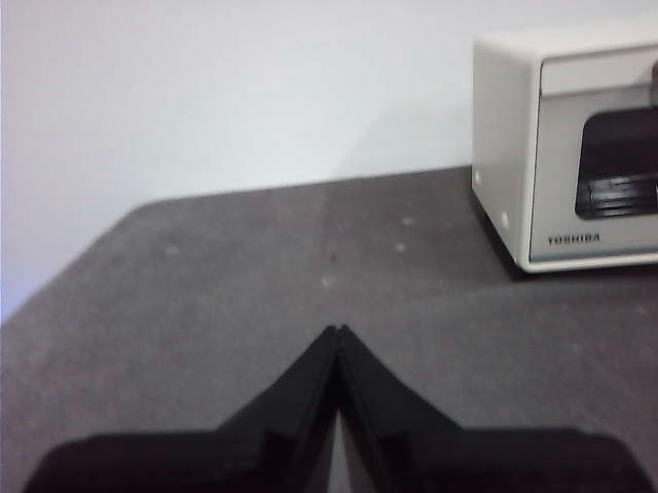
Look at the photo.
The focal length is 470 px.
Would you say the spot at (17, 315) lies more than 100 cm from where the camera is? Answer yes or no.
No
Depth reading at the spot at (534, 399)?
30.9 cm
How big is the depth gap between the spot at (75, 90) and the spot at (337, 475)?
41.8 cm
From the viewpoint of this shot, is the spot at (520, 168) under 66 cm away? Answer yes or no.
Yes
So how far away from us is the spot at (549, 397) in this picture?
30.8 cm
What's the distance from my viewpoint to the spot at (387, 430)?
7.7 cm
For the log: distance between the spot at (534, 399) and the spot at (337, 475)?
13.8 cm
